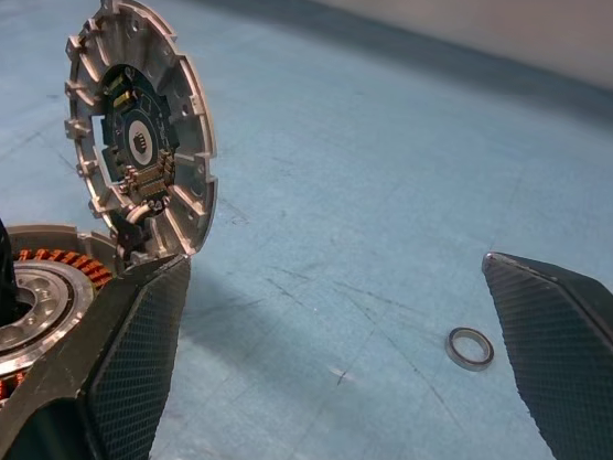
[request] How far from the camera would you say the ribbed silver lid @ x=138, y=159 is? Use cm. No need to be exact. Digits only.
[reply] 16
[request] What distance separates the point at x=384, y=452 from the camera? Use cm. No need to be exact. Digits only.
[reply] 17
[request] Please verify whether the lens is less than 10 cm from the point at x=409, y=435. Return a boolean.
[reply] False
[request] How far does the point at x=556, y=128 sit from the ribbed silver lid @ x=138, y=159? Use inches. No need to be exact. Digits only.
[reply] 15
